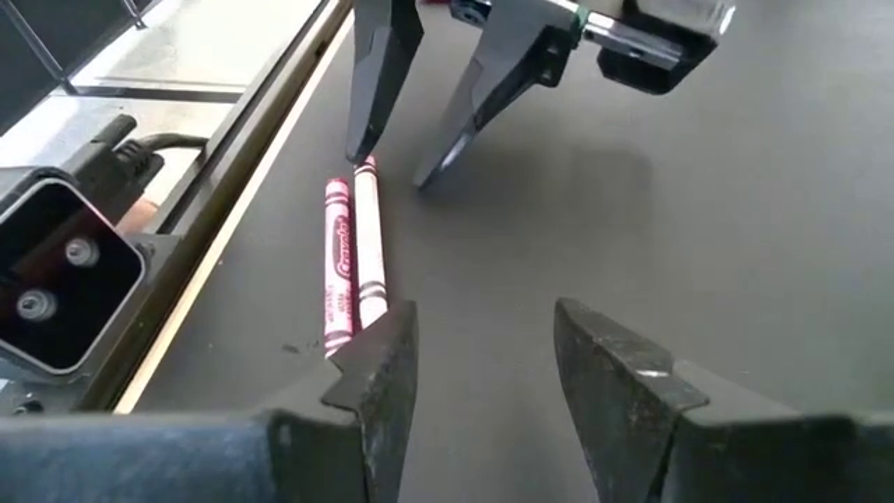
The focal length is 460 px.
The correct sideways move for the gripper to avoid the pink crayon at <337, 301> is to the right.
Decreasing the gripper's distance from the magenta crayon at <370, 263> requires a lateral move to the left.
